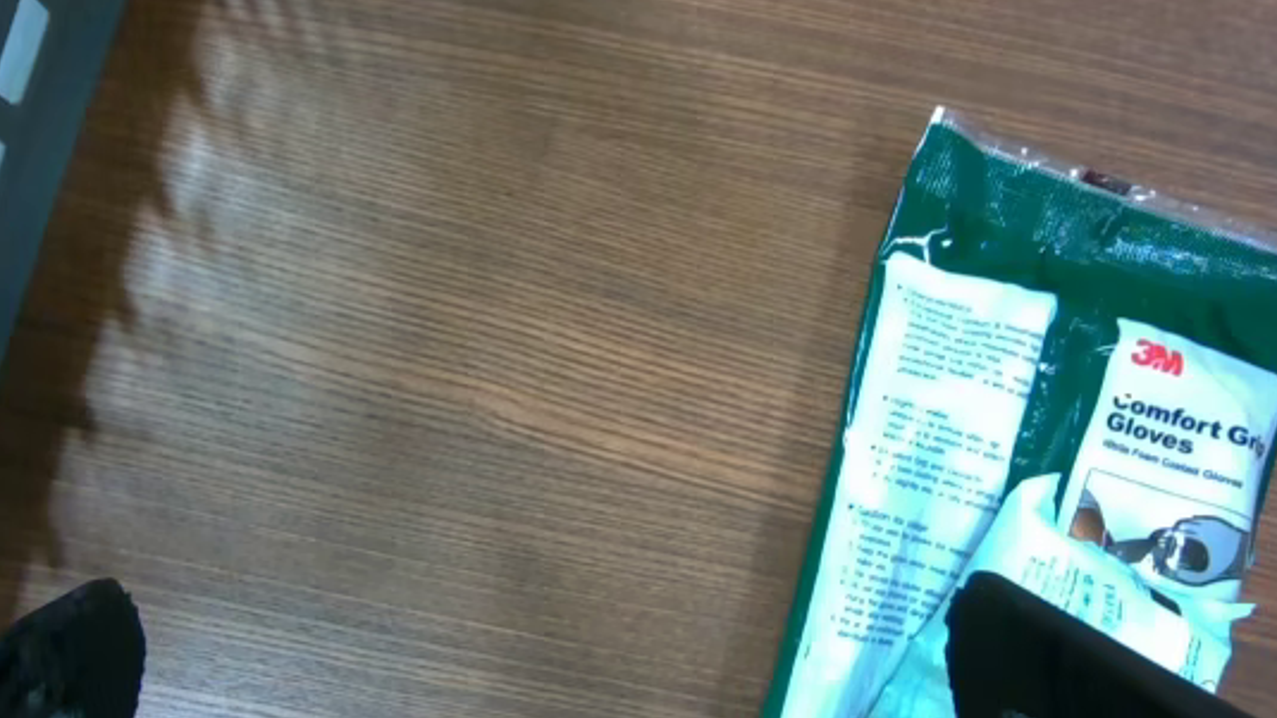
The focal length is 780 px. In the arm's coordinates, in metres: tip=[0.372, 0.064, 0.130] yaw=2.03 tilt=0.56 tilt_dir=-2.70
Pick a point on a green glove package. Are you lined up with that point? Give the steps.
Green glove package: at (1077, 361)
Where the gripper would land: (536, 506)
Gap right in the picture ≈ 0.162 m
Gap up in the picture ≈ 0.046 m
Picture right, in the arm's axes = (cos(yaw), sin(yaw)) = (cos(2.03), sin(2.03)) = (-0.443, 0.896)
Picture up, in the arm's axes = (-sin(yaw), cos(yaw)) = (-0.896, -0.443)
Move = gap right · picture right + gap up · picture up = 0.162 · (-0.443, 0.896) + 0.046 · (-0.896, -0.443) = (-0.113, 0.125) m
New position = tip + move = (0.372, 0.064) + (-0.113, 0.125) = (0.259, 0.189) m
Distance to move = √((-0.113)² + 0.125²) = 0.169 m
Lined up (within 0.02 m)? 0.169 ≥ 0.02, so no
